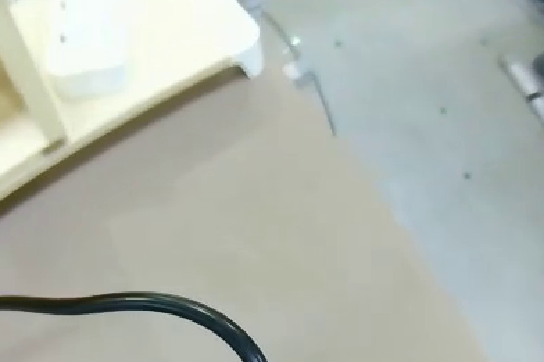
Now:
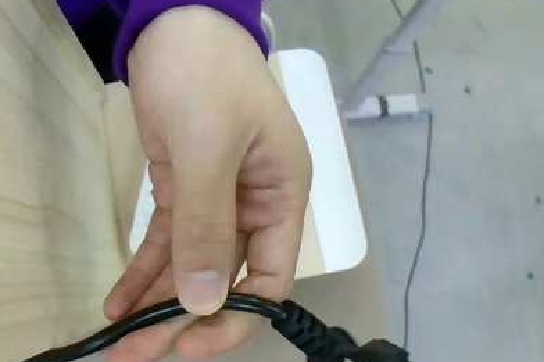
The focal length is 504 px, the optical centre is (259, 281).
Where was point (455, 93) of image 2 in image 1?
[328, 50]
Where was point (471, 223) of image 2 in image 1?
[392, 151]
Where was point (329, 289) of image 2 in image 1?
[245, 98]
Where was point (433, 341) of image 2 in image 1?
hidden
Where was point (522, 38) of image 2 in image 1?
out of view
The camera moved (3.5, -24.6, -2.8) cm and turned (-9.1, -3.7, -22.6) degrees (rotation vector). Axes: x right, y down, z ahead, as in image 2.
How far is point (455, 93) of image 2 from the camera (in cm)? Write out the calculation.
In image 1: (328, 50)
Lens distortion: too large to triangulate
Estimated depth ~ 141.8 cm
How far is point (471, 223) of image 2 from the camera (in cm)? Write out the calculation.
In image 1: (392, 151)
Lens distortion: too large to triangulate
Estimated depth ~ 142.2 cm
